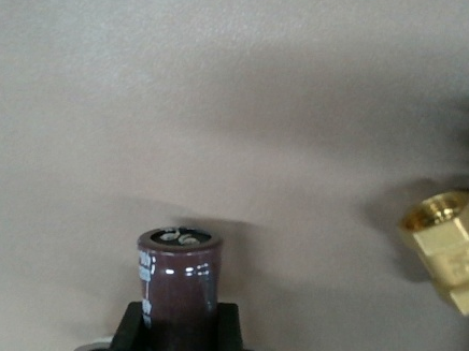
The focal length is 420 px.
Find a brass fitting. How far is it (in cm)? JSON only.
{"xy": [468, 254], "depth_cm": 13.0}
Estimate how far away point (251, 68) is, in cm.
15.1
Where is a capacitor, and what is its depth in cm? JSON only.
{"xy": [180, 313], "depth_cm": 13.8}
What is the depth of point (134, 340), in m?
0.134
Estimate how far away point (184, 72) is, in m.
0.157
